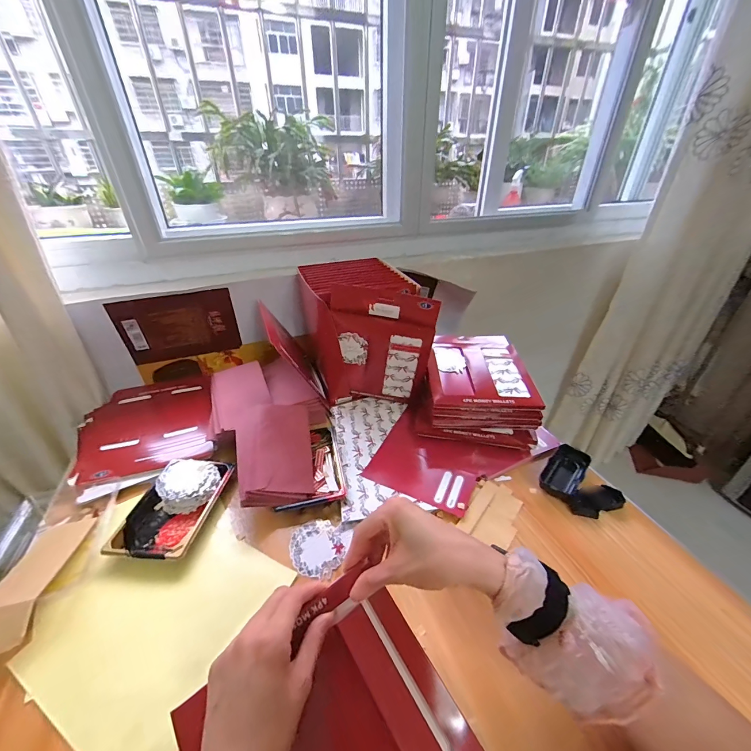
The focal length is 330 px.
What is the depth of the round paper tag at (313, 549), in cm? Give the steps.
Opposite edges: (318, 520), (318, 579)
True size ≈ 8.2 cm
Size in the image = 579 − 520 = 59 px
Depth = focal length × true size / size in the image = 330 × 8.2 / 59 = 45.9 cm
